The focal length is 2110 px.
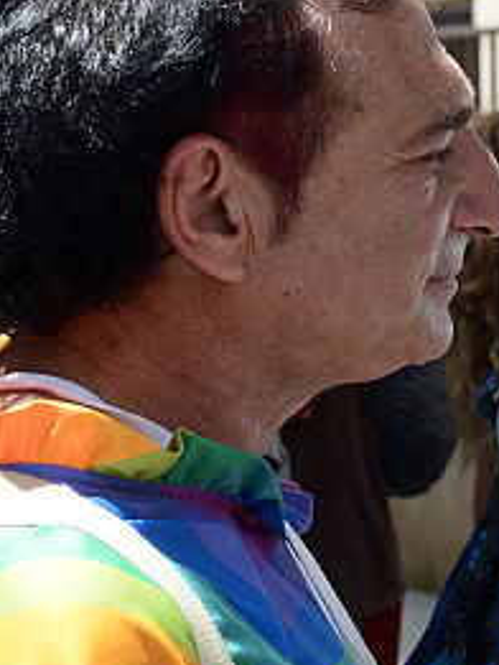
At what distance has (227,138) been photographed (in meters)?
1.41

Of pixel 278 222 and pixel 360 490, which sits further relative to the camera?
pixel 360 490

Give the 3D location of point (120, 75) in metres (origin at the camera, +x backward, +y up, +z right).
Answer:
(-1.38, 0.17, -0.08)

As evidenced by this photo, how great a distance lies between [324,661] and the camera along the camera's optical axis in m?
1.37

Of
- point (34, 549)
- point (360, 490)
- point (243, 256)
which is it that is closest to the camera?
point (34, 549)

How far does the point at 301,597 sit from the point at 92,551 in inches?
8.9

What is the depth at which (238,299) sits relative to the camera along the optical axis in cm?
146

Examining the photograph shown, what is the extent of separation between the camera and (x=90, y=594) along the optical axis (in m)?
1.19

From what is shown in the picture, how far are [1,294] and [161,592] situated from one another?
0.34m

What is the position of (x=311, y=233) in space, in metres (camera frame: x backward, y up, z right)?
(-1.45, 0.07, 0.04)

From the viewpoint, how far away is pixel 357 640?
4.98 feet

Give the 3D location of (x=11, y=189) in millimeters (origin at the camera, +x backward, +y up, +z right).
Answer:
(-1446, 97, -162)

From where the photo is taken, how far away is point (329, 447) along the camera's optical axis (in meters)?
4.18

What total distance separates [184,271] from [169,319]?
0.12 ft

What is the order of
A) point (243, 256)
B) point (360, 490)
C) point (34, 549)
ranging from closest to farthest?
1. point (34, 549)
2. point (243, 256)
3. point (360, 490)

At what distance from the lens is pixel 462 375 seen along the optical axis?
13.9 ft

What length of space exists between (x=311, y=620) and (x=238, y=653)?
0.14 meters

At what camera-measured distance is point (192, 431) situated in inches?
57.3

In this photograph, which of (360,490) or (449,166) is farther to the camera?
(360,490)

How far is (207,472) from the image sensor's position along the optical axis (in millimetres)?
1384

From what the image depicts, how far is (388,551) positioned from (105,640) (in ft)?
10.3

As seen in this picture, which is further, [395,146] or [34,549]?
[395,146]

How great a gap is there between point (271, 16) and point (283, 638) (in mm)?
409
